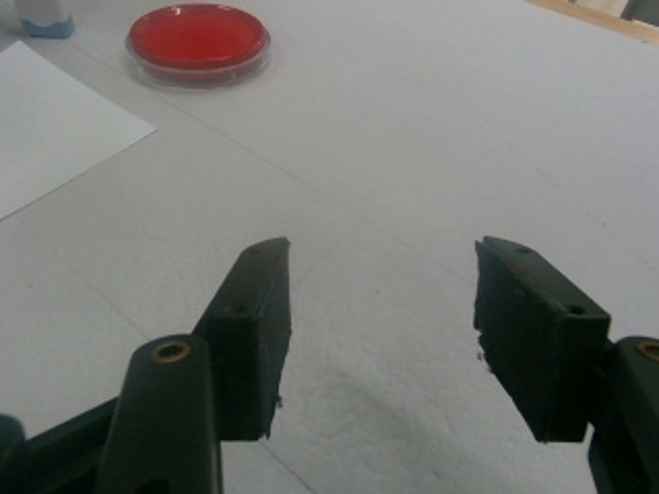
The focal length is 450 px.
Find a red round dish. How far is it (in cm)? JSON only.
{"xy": [195, 42], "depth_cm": 25.0}
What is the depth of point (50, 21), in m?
0.259
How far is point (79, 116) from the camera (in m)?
0.216
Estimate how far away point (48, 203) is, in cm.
17.9
